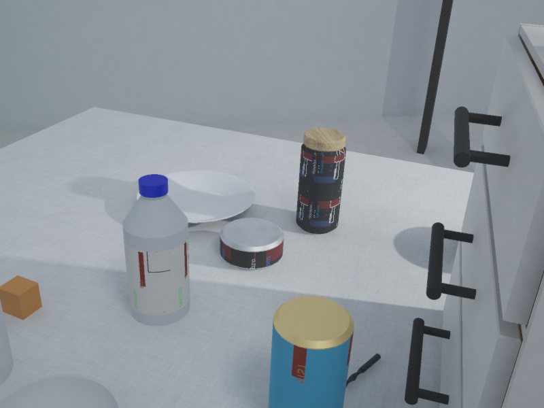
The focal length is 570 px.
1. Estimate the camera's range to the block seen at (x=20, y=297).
around 61.9 centimetres
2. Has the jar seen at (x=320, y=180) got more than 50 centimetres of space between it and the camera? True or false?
true
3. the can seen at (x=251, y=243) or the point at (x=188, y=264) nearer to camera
the point at (x=188, y=264)
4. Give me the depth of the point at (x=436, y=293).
around 42.5 centimetres
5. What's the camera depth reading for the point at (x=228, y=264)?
around 74.8 centimetres
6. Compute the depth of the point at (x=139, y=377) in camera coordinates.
around 56.2 centimetres
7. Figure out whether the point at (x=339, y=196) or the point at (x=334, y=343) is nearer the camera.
the point at (x=334, y=343)
